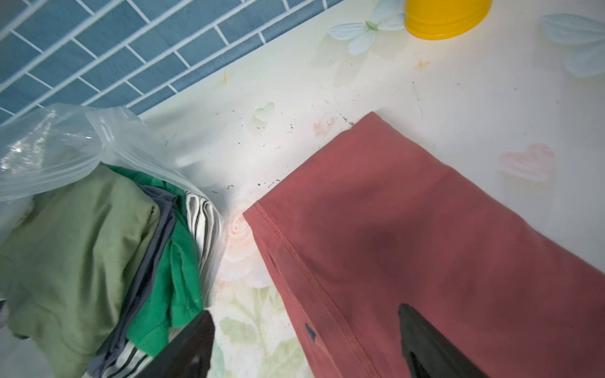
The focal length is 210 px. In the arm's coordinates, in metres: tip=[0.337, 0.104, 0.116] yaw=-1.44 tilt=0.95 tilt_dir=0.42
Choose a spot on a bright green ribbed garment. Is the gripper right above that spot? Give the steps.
Bright green ribbed garment: at (173, 305)
Going straight down, the gripper lands at: (344, 308)
Offset right in the picture ≈ -0.179 m
Offset up in the picture ≈ -0.001 m
Picture right, in the arm's axes = (cos(yaw), sin(yaw)) = (cos(-1.44), sin(-1.44)) = (0.130, -0.991)
Picture up, in the arm's axes = (-sin(yaw), cos(yaw)) = (0.991, 0.130)
Move = offset right × picture right + offset up × picture up = -0.179 × (0.130, -0.991) + (-0.001) × (0.991, 0.130) = (-0.024, 0.177) m
Goal = tip + move = (0.337, 0.104) + (-0.024, 0.177) = (0.313, 0.281) m
Length of the move = √((-0.024)² + 0.177²) = 0.179 m
Lined up (within 0.02 m)? 0.179 ≥ 0.02, so no
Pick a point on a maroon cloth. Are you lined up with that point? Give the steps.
Maroon cloth: at (377, 231)
Going straight down, the gripper lands at: (344, 308)
Offset right in the picture ≈ 0.031 m
Offset up in the picture ≈ 0.054 m
Picture right, in the arm's axes = (cos(yaw), sin(yaw)) = (cos(-1.44), sin(-1.44)) = (0.130, -0.991)
Picture up, in the arm's axes = (-sin(yaw), cos(yaw)) = (0.991, 0.130)
Move = offset right × picture right + offset up × picture up = 0.031 × (0.130, -0.991) + 0.054 × (0.991, 0.130) = (0.058, -0.024) m
Goal = tip + move = (0.337, 0.104) + (0.058, -0.024) = (0.395, 0.080) m
Length of the move = √(0.058² + (-0.024)²) = 0.063 m
Lined up (within 0.02 m)? 0.063 ≥ 0.02, so no
